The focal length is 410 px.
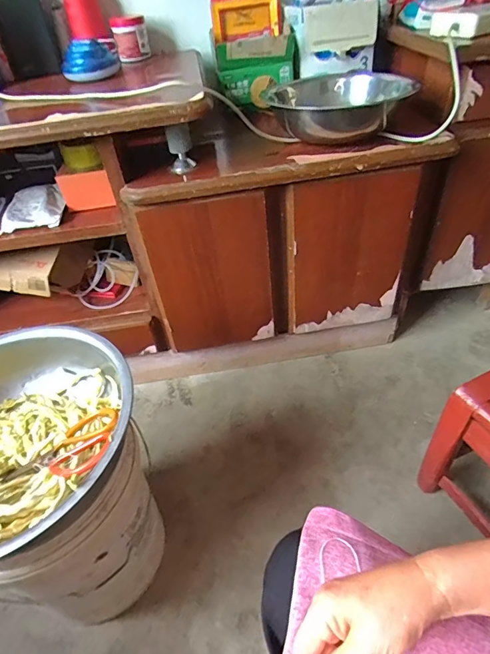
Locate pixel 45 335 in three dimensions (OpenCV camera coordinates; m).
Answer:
(-0.312, 0.014, 0.645)

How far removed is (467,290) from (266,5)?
90.6cm

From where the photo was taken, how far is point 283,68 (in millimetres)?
895

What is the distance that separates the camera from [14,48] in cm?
88.4

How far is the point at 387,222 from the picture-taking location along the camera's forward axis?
2.861 ft

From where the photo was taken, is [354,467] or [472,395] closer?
[472,395]

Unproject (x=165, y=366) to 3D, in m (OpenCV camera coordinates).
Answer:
(-0.210, 0.104, 1.086)

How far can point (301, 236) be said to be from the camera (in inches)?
33.87

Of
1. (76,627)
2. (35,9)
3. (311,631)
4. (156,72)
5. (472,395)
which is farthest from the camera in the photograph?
(156,72)

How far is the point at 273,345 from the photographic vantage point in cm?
107.9

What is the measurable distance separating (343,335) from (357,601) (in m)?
0.84

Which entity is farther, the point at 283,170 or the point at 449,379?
the point at 449,379

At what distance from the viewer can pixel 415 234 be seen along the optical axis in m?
0.95

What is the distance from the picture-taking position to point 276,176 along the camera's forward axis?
2.447ft

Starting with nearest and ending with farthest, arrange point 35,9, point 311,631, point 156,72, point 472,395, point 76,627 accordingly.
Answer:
1. point 311,631
2. point 472,395
3. point 76,627
4. point 35,9
5. point 156,72

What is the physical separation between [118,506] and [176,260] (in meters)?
0.47

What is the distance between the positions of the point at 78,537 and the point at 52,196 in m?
0.68

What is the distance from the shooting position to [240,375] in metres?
1.10

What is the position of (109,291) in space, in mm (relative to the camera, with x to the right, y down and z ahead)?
(-327, -86, 996)

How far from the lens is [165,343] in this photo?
1031 mm

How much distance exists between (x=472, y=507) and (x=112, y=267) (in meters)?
0.89

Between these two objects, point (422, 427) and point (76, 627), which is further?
point (422, 427)

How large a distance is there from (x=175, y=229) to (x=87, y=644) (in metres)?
0.74
